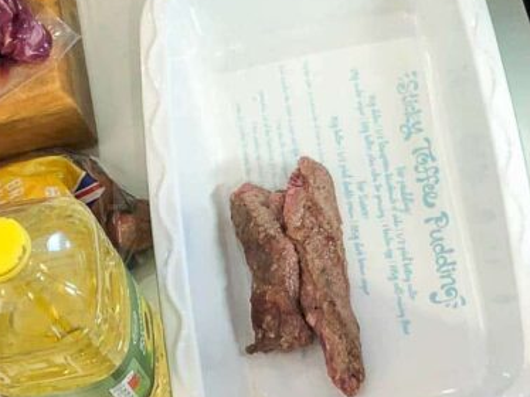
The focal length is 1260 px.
the seared beef strip at pixel 326,272 actual length: 5.9 inches
farther of the bottle of vegetable oil and the seared beef strip at pixel 326,272: the seared beef strip
depth reading for the white ceramic baking dish at pixel 390,162: 33.0 inches
